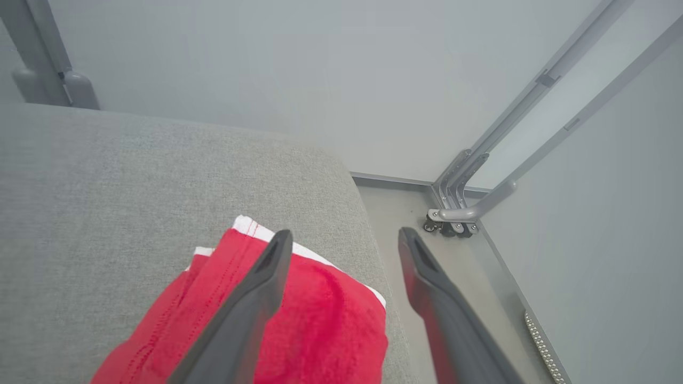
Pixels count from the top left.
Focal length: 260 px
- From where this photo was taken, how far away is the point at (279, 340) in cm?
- 17.1 cm.
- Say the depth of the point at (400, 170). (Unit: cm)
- 85.3 cm.
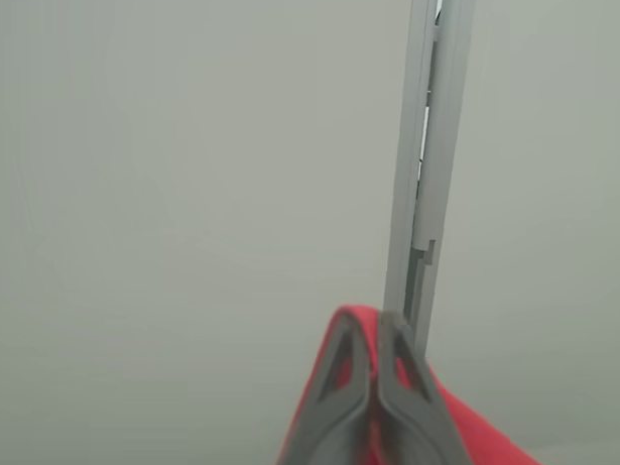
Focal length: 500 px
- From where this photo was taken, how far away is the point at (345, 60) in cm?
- 57.2 cm.
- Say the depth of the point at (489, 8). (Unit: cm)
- 58.6 cm.
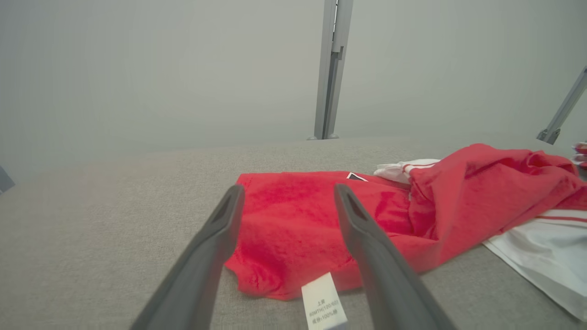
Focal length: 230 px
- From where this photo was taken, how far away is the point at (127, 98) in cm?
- 58.7 cm.
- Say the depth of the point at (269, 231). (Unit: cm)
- 19.0 cm.
